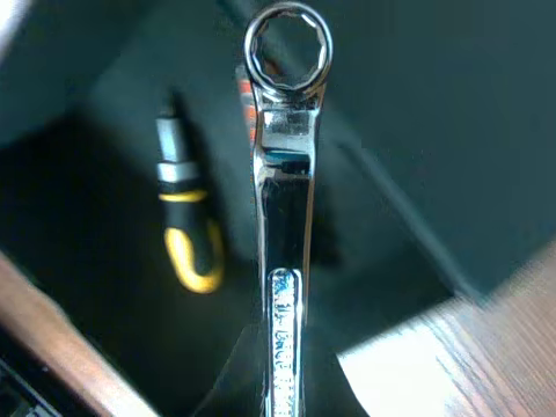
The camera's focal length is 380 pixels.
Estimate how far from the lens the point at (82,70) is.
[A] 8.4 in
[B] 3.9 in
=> [A] 8.4 in
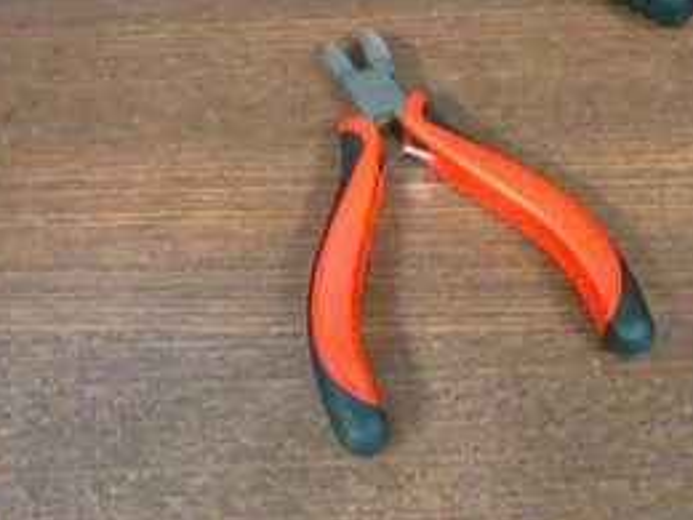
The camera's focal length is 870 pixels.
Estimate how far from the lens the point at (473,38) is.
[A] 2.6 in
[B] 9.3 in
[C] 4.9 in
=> [B] 9.3 in
